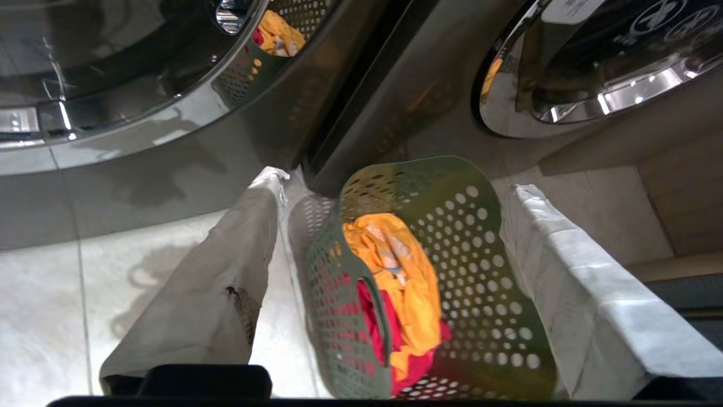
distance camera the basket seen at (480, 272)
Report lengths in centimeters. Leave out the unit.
59.3

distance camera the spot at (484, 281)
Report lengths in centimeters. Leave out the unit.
58.8

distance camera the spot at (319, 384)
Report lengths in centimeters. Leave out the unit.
66.2

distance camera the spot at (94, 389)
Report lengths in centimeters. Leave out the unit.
54.5

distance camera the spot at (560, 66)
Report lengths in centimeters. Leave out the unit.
46.3

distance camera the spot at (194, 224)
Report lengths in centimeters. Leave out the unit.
67.2

